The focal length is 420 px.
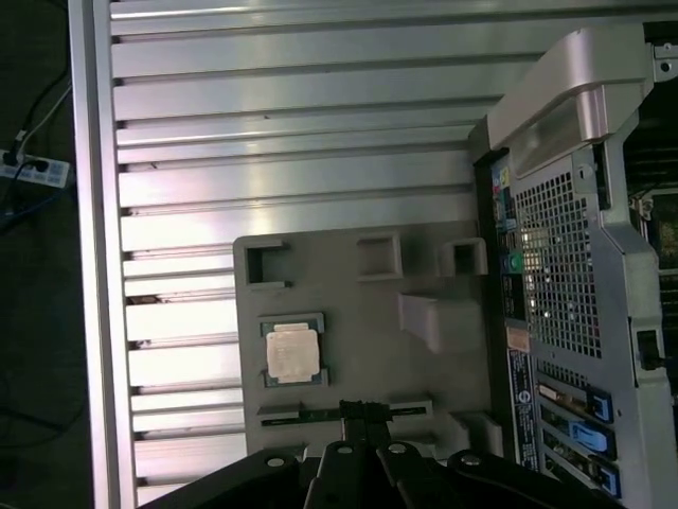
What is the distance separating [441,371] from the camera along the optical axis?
0.37 metres

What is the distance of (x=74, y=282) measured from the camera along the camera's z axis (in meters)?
1.17

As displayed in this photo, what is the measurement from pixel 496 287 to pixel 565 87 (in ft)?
0.60

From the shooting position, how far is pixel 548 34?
385 mm

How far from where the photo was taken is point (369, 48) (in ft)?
1.25

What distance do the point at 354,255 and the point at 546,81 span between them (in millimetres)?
194

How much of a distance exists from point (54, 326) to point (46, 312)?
1.80 inches

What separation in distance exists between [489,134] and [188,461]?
37.4 centimetres

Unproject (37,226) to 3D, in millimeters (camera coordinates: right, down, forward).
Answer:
(-850, -94, 1169)

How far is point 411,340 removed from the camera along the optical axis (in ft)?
1.21

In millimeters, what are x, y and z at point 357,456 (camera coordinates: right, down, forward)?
(5, 50, 106)

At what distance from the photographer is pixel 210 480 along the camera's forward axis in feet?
0.32

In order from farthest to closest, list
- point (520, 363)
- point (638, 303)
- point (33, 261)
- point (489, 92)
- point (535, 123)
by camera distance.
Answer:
point (33, 261) > point (489, 92) > point (520, 363) > point (535, 123) > point (638, 303)

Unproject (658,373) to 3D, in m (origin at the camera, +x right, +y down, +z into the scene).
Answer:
(0.160, 0.057, 0.208)

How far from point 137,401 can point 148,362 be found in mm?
36

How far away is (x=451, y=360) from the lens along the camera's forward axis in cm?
36.7

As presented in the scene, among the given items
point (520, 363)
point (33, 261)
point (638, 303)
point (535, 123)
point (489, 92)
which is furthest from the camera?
point (33, 261)

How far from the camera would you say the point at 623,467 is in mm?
220

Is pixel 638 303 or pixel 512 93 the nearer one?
pixel 638 303

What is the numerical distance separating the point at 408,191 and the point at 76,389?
1.20 meters

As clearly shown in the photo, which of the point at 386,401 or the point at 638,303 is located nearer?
the point at 638,303

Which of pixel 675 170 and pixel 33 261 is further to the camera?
pixel 33 261

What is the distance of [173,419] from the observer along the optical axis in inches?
14.43
